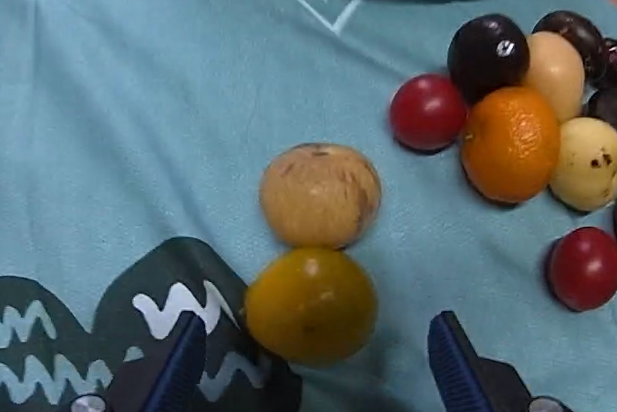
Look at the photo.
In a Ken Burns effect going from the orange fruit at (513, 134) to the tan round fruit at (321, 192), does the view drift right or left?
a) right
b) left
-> b
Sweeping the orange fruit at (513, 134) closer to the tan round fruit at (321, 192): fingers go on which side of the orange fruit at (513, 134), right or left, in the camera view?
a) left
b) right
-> b
